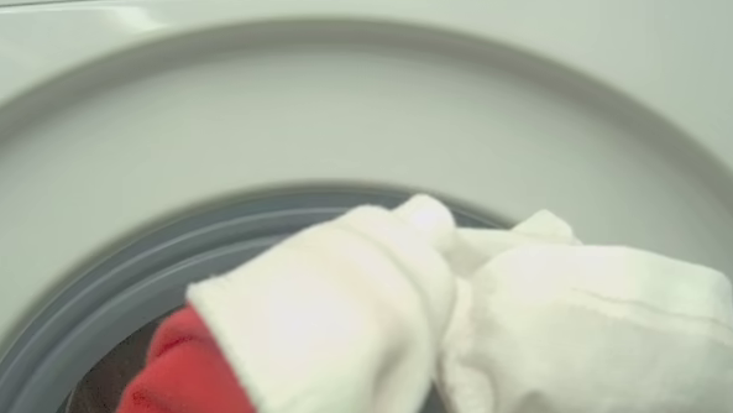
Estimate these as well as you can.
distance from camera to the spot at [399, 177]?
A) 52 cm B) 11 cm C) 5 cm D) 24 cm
D

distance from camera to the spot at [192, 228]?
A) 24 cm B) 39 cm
A

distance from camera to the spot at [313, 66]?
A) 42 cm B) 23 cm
B

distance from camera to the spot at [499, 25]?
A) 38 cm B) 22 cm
B

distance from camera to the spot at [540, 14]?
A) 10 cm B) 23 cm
B

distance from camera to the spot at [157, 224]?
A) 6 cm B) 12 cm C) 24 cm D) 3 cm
C

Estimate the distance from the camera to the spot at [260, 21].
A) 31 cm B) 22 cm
B

